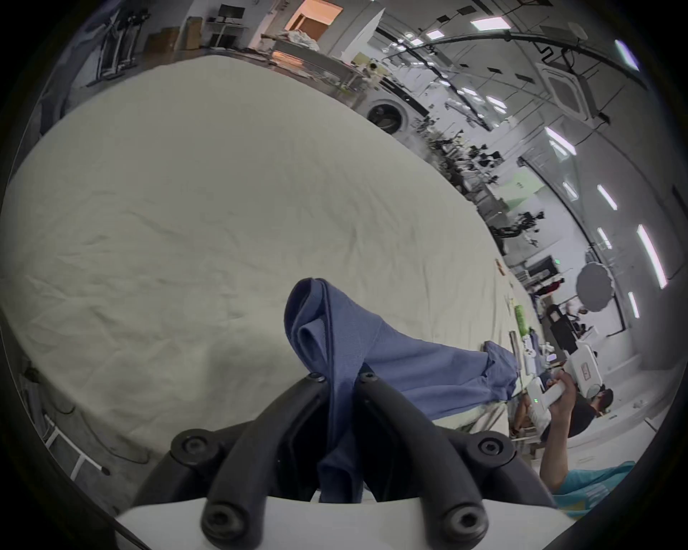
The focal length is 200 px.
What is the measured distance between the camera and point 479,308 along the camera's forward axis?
19.19 inches

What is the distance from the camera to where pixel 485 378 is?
0.332 m

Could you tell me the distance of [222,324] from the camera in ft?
0.521

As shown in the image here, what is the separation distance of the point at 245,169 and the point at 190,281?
187mm

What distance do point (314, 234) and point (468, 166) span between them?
221.97 inches

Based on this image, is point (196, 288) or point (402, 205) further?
point (402, 205)

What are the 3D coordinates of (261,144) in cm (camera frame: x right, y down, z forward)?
(-14.8, -23.1, 29.1)

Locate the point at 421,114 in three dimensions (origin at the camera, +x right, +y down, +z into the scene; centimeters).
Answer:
(74.1, -156.4, 146.8)

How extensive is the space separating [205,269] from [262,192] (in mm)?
136

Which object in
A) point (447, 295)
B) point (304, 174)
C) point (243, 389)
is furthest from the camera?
point (447, 295)

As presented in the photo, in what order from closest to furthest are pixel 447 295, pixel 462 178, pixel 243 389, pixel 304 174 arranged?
1. pixel 243 389
2. pixel 304 174
3. pixel 447 295
4. pixel 462 178

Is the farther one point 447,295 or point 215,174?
point 447,295

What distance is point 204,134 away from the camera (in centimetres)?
22.9

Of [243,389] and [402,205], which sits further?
[402,205]

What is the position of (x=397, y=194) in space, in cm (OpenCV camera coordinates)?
(13.7, -21.0, 48.8)

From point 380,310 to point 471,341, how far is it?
28.6 cm

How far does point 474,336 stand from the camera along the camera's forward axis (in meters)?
0.409

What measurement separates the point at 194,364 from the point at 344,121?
0.780 m

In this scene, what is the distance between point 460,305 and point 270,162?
492 mm

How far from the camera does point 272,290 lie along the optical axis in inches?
7.96

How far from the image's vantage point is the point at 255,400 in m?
0.146

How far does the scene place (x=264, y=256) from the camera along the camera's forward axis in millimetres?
212

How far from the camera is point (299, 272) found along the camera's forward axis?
9.02 inches
